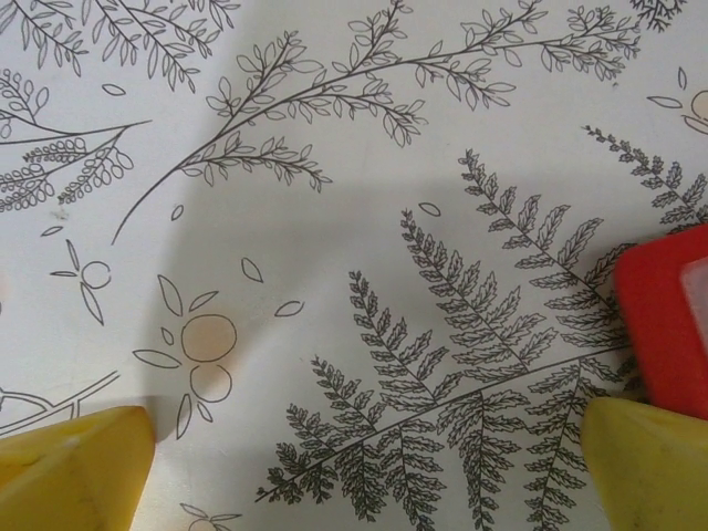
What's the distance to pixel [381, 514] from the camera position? approx. 9.5 cm
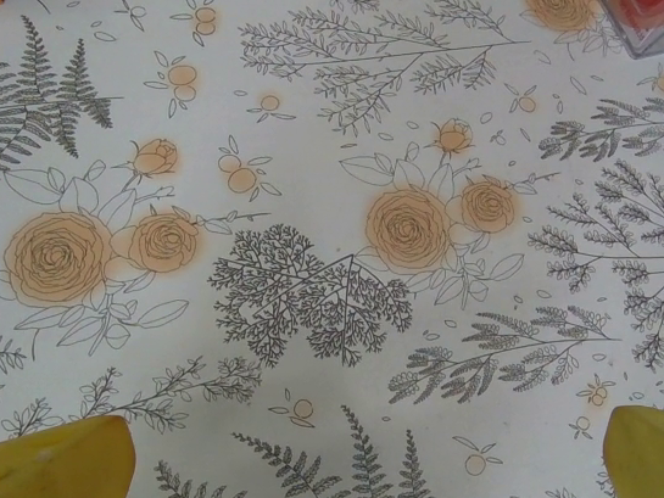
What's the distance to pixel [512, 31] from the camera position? approx. 25.9 cm
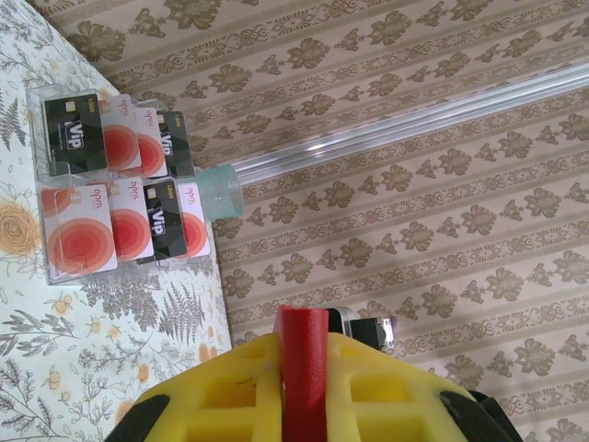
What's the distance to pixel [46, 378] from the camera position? approx. 28.9 cm
